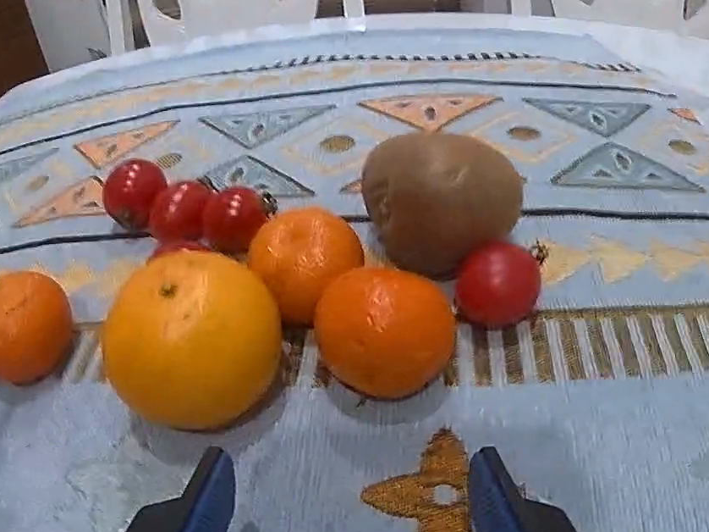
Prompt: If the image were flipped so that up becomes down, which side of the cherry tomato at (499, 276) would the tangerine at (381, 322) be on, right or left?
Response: left

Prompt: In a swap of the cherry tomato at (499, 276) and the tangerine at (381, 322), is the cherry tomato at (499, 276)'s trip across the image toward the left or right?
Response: left

